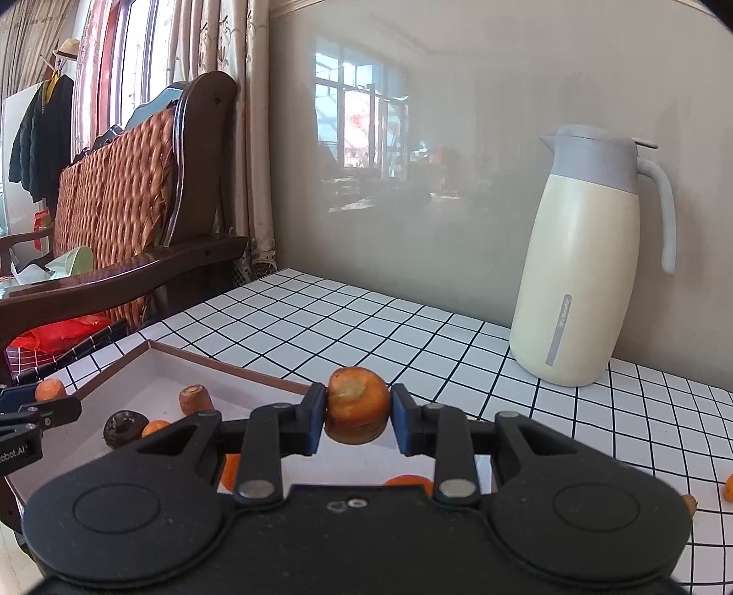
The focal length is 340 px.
### I'd like the distance from the camera to the spot at column 435, row 258.
Looks like 50.9 cm.

### camera distance: the spot at column 130, row 123 less than the dark fruit located at column 123, row 426? True or false?
False.

### Estimate the depth separation of the spot at column 226, row 169 relative to the spot at column 563, row 331.
30.6 cm more distance.

### What distance separates the dark fruit located at column 123, row 426 from the spot at column 563, row 331?
40.7 cm or so.

### depth from camera for the spot at column 298, row 30
The spot at column 298, row 30 sits about 48.1 cm away.

### I'd like to know which is nearer the camera: the spot at column 330, row 411 or the spot at column 464, row 312.
Looks like the spot at column 330, row 411.

### Could you work out the distance between the spot at column 130, row 123 and the spot at column 330, row 411?
My estimate is 102.6 cm.

